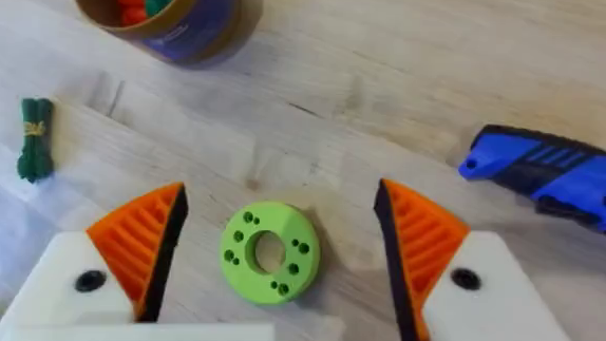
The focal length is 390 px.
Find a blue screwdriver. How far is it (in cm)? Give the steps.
Location: (542, 174)
Edges: (532, 200), (553, 135)
Apparent span = sqrt((553 - 532)^2 + (200 - 135)^2) = 68 px
Physical span ≈ 4.6 cm
Distance = focal length * physical span / apparent span = 390 * 4.6 / 68 = 26.4 cm
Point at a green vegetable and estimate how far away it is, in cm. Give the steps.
Location: (34, 136)
Edges: (35, 98), (35, 181)
Apparent span = 181 - 98 = 83 px
Physical span ≈ 10.0 cm
Distance = focal length * physical span / apparent span = 390 * 10.0 / 83 = 47.0 cm
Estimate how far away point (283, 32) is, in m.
0.390
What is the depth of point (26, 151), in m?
0.445
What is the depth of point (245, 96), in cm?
39.1
